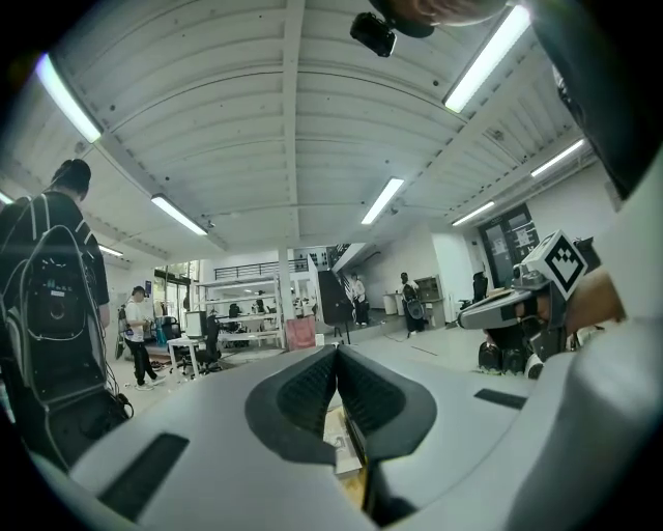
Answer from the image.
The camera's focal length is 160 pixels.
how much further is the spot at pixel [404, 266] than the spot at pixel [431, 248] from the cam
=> 1.01 meters.
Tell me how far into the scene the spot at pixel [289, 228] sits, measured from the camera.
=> 3.55 meters.
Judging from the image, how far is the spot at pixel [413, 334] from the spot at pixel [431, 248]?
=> 2.27 meters.
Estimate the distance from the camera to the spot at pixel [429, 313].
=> 3.60 meters.
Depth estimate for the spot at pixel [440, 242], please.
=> 3.80 meters.
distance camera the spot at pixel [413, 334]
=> 3.43 meters.
